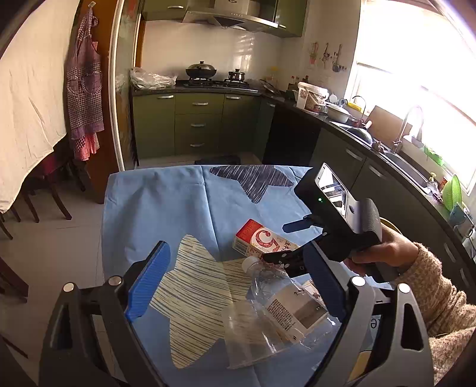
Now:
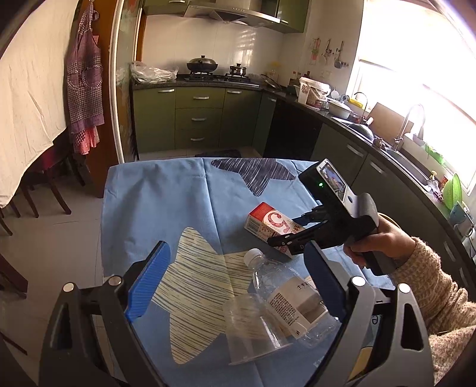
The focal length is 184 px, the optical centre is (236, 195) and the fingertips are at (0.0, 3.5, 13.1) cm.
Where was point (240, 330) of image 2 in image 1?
[238, 335]
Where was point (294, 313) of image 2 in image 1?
[290, 319]
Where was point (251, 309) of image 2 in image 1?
[249, 314]
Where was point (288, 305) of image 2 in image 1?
[285, 311]
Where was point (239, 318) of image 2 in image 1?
[237, 324]
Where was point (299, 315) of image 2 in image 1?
[296, 321]
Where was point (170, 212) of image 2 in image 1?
[169, 219]
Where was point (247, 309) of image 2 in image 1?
[246, 315]
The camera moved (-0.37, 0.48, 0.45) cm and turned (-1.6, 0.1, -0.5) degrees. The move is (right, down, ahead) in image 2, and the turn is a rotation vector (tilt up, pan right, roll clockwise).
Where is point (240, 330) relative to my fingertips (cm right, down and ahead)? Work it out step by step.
In image 1: (238, 335)
Lens distortion: too large to triangulate
Depth: about 15.6 cm
Right of the camera: about 0.4 cm
Down from the camera: about 14.4 cm
From the fingertips = (right, down, depth) - fingertips = (0.4, 14.4, 15.6) - (0.0, 3.5, 13.1) = (0.4, 10.9, 2.5) cm
Would closing now pinch that exact spot? no
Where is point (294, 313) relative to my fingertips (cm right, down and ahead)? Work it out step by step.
In image 1: (290, 319)
Lens distortion: too large to triangulate
Depth: about 17.0 cm
Right of the camera: about 6.6 cm
Down from the camera: about 13.6 cm
From the fingertips = (right, down, depth) - fingertips = (6.6, 13.6, 17.0) - (0.0, 3.5, 13.1) = (6.6, 10.1, 3.9) cm
Would closing now pinch that exact spot? no
